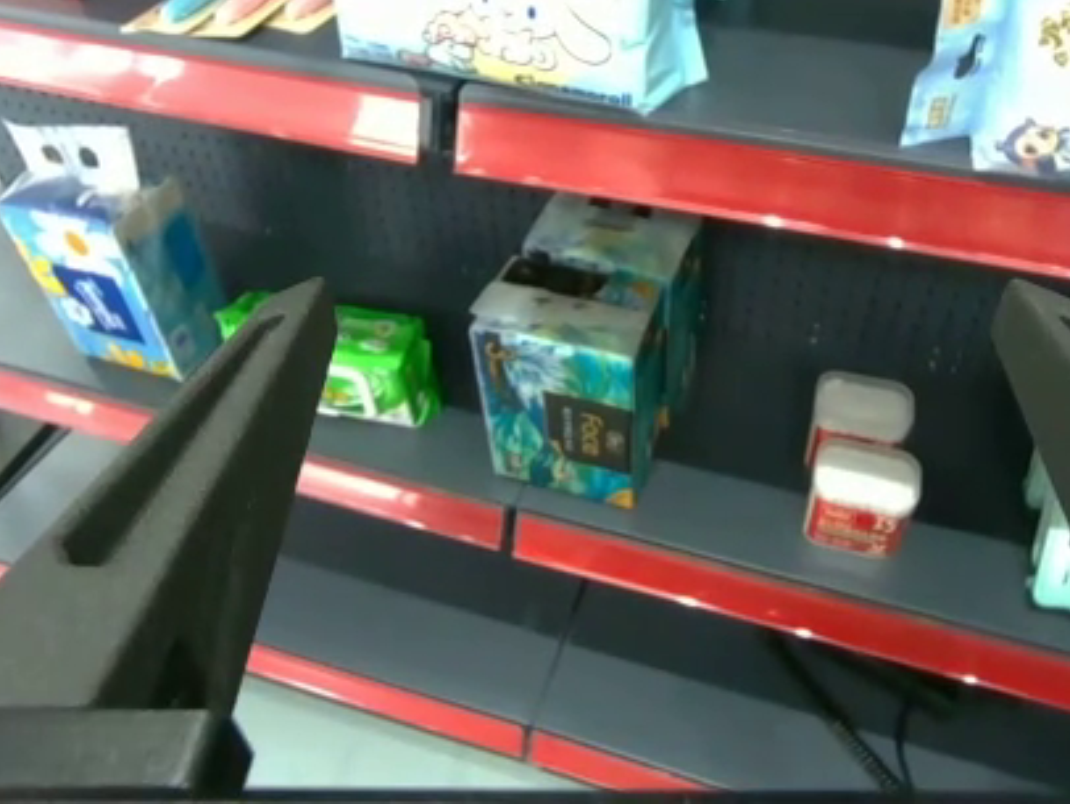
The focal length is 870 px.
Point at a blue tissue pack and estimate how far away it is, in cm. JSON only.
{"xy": [112, 249], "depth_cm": 73.8}
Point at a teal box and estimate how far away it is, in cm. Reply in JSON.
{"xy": [562, 344], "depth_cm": 64.3}
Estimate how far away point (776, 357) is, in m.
0.89
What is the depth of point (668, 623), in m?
1.05
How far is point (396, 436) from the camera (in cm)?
80.5
